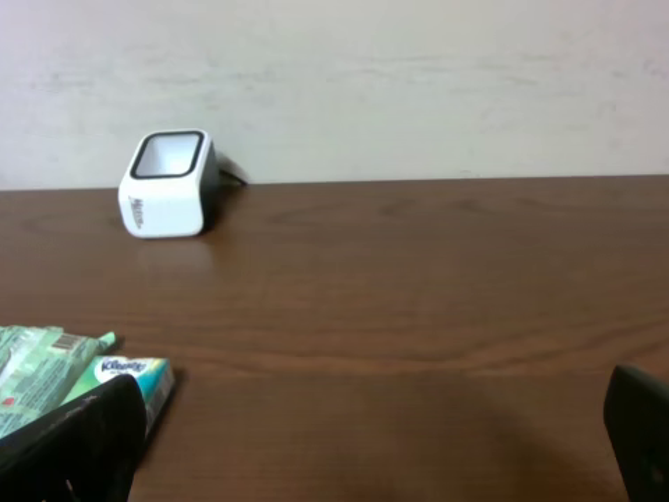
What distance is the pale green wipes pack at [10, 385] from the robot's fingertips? The gap is 292mm.
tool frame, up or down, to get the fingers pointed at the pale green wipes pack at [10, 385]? Go down.
